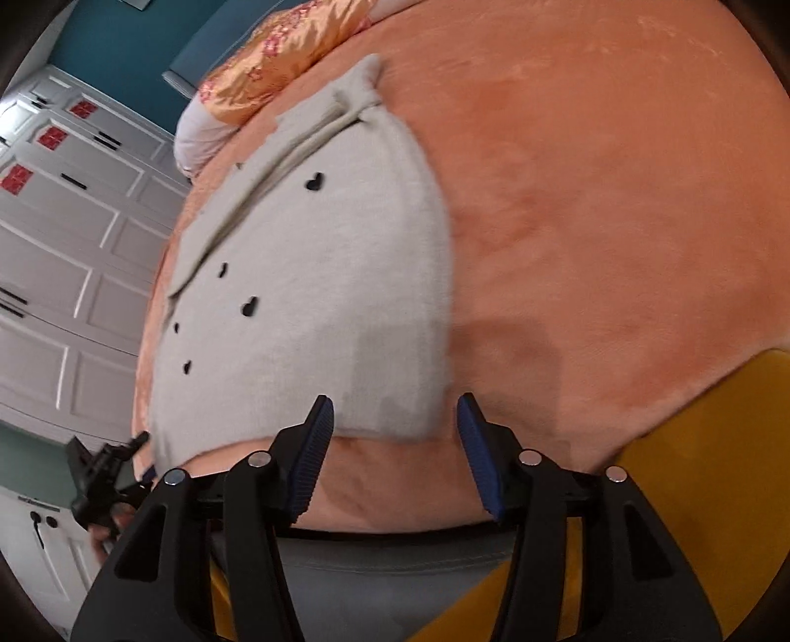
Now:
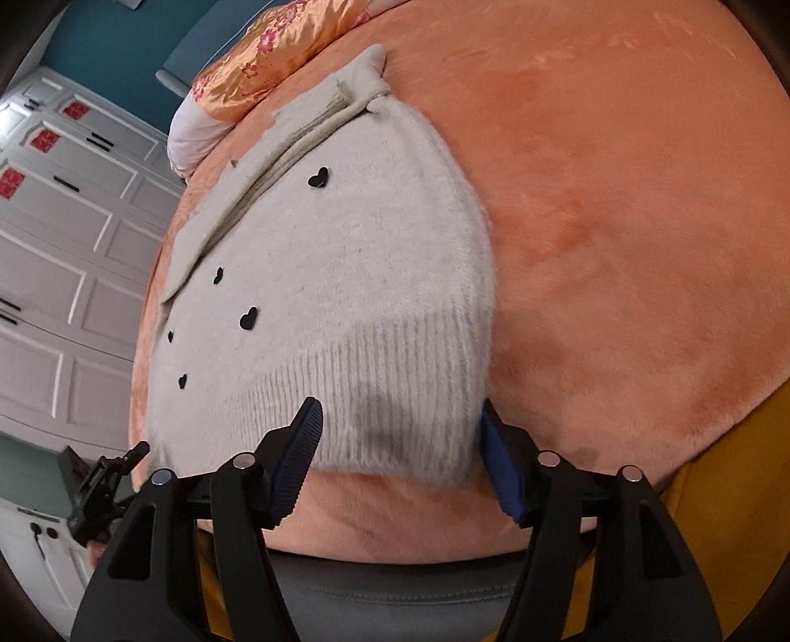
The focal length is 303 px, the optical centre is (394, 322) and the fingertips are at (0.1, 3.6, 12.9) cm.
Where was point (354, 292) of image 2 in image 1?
[338, 281]
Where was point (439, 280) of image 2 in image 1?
[407, 269]
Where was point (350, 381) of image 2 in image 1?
[331, 354]
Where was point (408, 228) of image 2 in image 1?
[385, 226]
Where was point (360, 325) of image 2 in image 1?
[342, 309]
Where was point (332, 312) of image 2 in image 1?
[319, 299]
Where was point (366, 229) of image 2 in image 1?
[351, 227]
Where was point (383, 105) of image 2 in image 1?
[373, 115]
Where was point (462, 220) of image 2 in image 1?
[427, 218]
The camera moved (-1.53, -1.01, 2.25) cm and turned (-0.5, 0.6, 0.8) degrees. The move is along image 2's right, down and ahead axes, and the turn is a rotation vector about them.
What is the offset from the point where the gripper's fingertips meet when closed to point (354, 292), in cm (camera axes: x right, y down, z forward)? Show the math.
Same point in image 1: (338, 281)
Lens distortion: small
Corrected for the turn = (338, 281) rotated by (0.5, -0.6, -0.8) degrees = (334, 279)
Shift in x = 334 − 354 = -20 px
Pixels from centre = 334 − 394 = -60 px
Depth = (focal length × move right − pixels from centre × move ahead) ÷ shift = (303 × (-1.53) − (-60) × 2.25) ÷ (-20) = (-463.59 − (-135)) ÷ (-20) = -328.59 ÷ (-20) = 16.4 cm
Right of the camera = (x − centre x) × depth ÷ focal length = (354 − 394) × 16.4 ÷ 303 = -2.2 cm
Down from the camera = (y − centre y) × depth ÷ focal length = (292 − 322) × 16.4 ÷ 303 = -1.6 cm
Offset = (right, down, depth) − fingertips = (-2.2, -1.6, 16.4) − (0.1, 3.6, 12.9) = (-2.3, -5.2, 3.5) cm
Is that point where the fingertips would close? no
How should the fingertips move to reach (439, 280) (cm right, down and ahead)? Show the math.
Same point in image 1: (407, 269)
Lens distortion: small
Corrected for the turn = (407, 269) rotated by (0.5, -0.6, -0.8) degrees = (403, 266)
Shift in x = 403 − 439 = -36 px
Pixels from centre = 403 − 394 = 9 px
Depth = (focal length × move right − pixels from centre × move ahead) ÷ shift = (303 × (-1.53) − 9 × 2.25) ÷ (-36) = (-463.59 − 20.25) ÷ (-36) = -483.84 ÷ (-36) = 13.4 cm
Right of the camera = (x − centre x) × depth ÷ focal length = (439 − 394) × 13.4 ÷ 303 = 2.0 cm
Down from the camera = (y − centre y) × depth ÷ focal length = (280 − 322) × 13.4 ÷ 303 = -1.9 cm
Offset = (right, down, depth) − fingertips = (2.0, -1.9, 13.4) − (0.1, 3.6, 12.9) = (1.9, -5.5, 0.5) cm
Is that point where the fingertips would close? no
